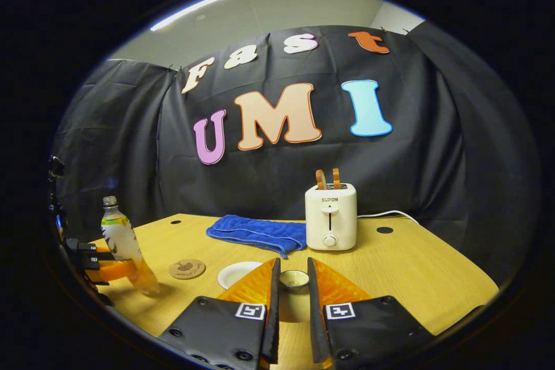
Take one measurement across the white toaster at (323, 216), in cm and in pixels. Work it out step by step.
Actual size ≈ 12.4 cm
Edges: (305, 217), (356, 216)
Size in the image = sqrt((356 - 305)^2 + (217 - 216)^2) = 51 px
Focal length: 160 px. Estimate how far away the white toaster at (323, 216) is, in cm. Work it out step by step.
Depth = focal length * actual size / size in the image = 160 * 12.4 / 51 = 38.9 cm
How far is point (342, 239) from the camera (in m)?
0.37
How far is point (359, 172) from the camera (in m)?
0.60
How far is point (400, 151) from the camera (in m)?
0.51
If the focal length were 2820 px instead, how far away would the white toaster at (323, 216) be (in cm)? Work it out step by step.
Depth = focal length * actual size / size in the image = 2820 * 12.4 / 51 = 685.6 cm
